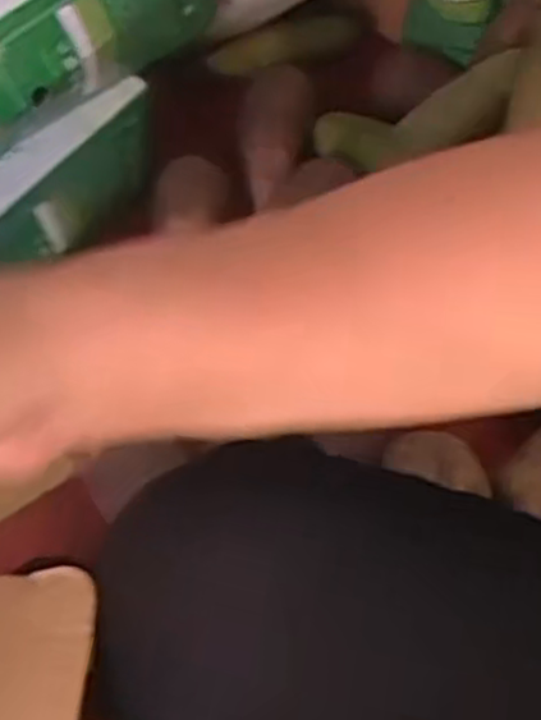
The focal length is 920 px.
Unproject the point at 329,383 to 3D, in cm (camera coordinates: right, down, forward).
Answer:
(1.6, 0.6, 24.8)

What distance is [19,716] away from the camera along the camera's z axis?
0.951ft

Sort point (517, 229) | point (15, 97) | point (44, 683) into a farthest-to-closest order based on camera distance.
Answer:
point (15, 97) > point (44, 683) > point (517, 229)

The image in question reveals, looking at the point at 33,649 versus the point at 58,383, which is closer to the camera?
the point at 58,383

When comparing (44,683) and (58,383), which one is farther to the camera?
(44,683)

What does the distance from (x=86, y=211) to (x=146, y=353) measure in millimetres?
675

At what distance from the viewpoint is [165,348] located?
0.230m

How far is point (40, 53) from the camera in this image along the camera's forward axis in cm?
76.4

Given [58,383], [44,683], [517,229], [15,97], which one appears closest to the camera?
[58,383]

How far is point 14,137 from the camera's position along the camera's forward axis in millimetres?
800

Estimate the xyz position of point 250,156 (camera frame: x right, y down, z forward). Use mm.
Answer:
(-23, -214, 981)

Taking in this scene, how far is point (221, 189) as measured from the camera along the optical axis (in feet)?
3.094

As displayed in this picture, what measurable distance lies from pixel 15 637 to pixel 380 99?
0.818 metres

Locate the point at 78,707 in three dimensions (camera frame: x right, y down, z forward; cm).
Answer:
(-6.1, 11.1, 28.5)

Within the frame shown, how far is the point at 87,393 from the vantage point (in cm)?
22.7

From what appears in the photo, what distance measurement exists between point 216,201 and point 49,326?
2.421 feet

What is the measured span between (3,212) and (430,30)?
0.555 m

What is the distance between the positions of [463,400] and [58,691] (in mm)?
158

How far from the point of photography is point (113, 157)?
886mm

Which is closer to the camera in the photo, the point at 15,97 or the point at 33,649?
the point at 33,649

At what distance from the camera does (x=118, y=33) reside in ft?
2.630

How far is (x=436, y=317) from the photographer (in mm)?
244

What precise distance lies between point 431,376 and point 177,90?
2.893 feet
